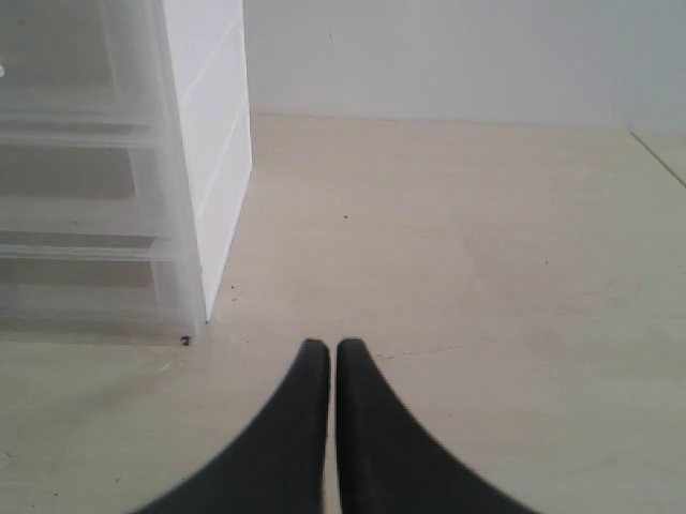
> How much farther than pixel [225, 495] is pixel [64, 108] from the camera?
20 cm
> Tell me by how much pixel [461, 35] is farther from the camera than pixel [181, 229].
28 cm
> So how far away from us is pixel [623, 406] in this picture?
27 cm
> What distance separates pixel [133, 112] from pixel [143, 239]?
7 cm
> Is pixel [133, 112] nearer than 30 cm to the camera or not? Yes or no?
yes
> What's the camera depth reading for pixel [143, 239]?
29 cm
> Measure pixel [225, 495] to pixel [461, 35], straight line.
57 cm
